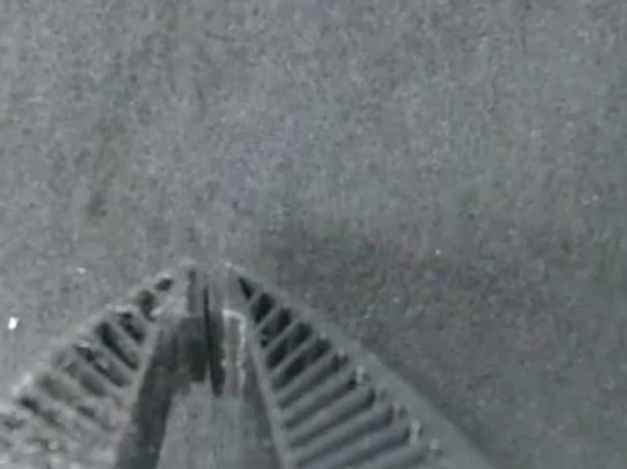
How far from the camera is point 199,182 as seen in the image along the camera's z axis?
5.41 inches

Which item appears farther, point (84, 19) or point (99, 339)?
point (84, 19)

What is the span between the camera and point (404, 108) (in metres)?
0.137

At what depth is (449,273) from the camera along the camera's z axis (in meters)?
0.134

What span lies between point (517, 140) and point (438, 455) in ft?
0.209

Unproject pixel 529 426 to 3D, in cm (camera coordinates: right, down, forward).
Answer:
(3.3, 3.0, 13.4)

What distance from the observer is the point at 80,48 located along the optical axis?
137 mm

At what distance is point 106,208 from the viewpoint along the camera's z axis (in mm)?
137

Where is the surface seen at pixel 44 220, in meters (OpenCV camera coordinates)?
(-0.045, -0.002, 0.137)

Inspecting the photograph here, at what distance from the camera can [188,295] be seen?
0.378 ft

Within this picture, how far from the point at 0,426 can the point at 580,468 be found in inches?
3.46

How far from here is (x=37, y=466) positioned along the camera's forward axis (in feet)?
0.285

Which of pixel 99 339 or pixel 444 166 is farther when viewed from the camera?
pixel 444 166

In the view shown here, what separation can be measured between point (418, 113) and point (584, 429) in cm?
5.6

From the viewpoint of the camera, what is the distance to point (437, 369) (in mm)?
134

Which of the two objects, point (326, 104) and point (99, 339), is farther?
point (326, 104)

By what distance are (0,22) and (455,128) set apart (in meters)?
0.079

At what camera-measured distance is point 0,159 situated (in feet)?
0.450

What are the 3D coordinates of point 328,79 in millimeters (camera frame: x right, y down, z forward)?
(2, -26, 137)

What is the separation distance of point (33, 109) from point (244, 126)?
3.6 centimetres

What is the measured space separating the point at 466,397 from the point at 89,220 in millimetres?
67
